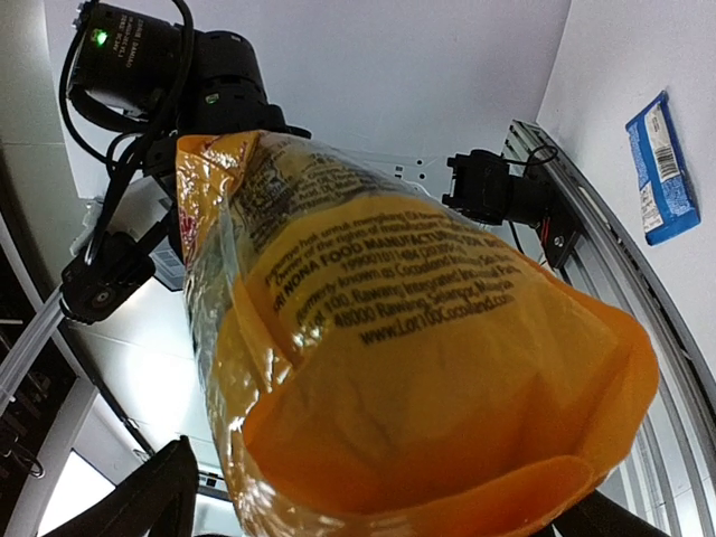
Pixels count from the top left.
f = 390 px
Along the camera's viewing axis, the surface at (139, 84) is 16.7 centimetres out.
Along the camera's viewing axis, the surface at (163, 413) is 229.1 centimetres out.
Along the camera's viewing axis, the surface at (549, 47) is 49.0 centimetres out.
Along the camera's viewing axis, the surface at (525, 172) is 53.1 centimetres out.
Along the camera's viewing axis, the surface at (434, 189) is 46.0 centimetres out.
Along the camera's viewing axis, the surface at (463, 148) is 63.6 centimetres out.
